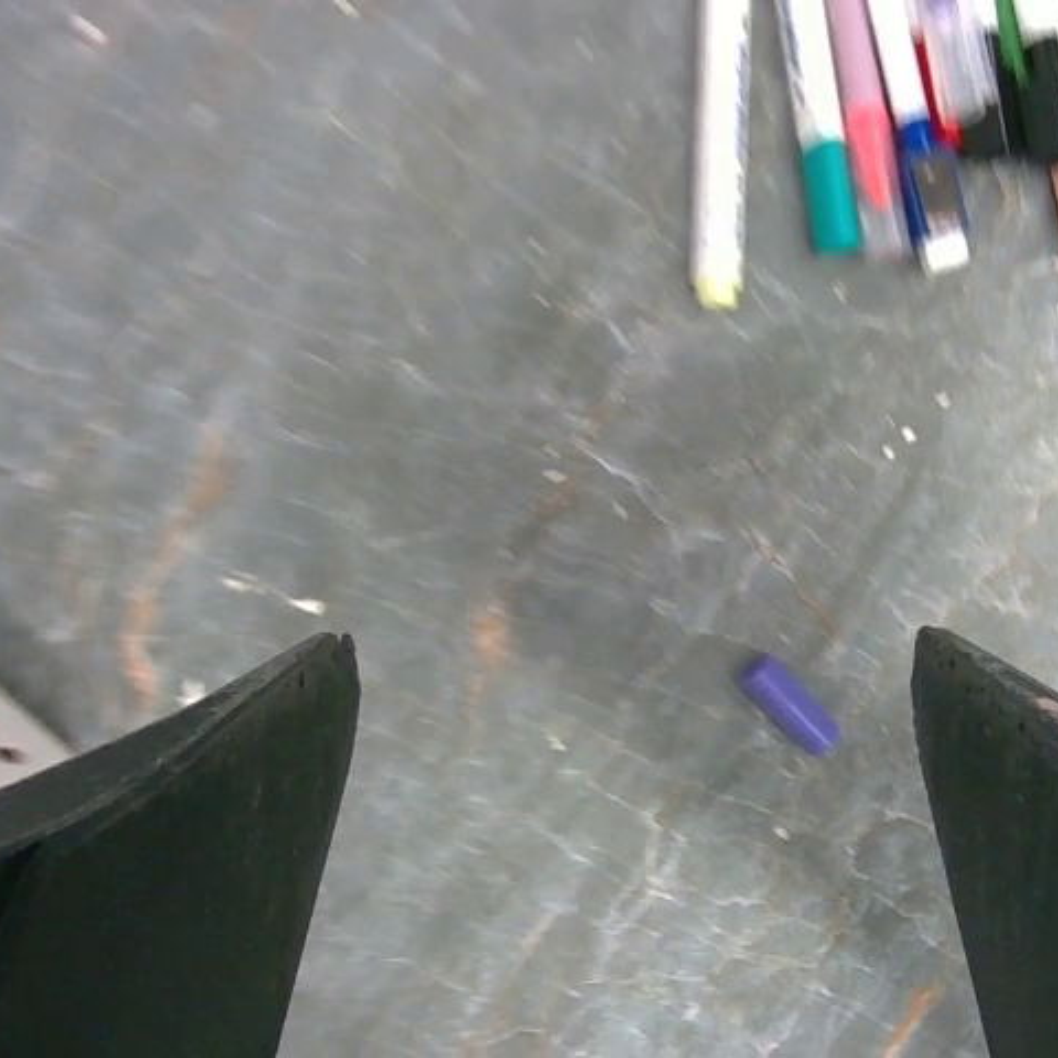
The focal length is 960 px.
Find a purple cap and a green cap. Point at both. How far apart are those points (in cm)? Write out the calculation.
Purple cap: pixel (768, 682), depth ≈ 27.2 cm
Green cap: pixel (825, 159), depth ≈ 26.0 cm
Offset across the image ≈ 14.5 cm
Depth offset = 27.2 − 26.0 = 1.2 cm
Straight-line distance = √(offset across the image² + depth offset²) = √(14.5² + 1.2²) = 14.5 cm
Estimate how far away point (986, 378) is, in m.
0.269
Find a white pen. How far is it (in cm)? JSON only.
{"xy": [721, 65], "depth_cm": 26.2}
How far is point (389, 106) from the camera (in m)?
0.279
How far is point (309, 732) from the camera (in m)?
0.126
